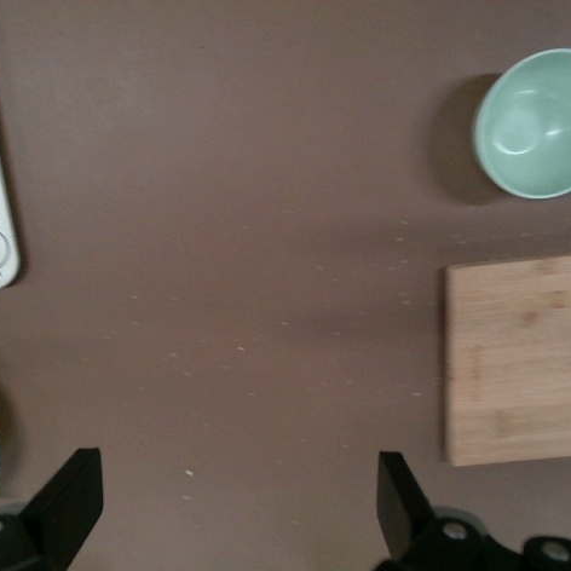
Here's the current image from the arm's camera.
What's the left-right separation from the fingertips to the cutting board at (x=553, y=338)? Measure in cm. -> right: 30.6 cm
Tell me the along-axis distance from the gripper's tips to the cutting board at (x=553, y=338). Measure in cm. -> 32.0 cm
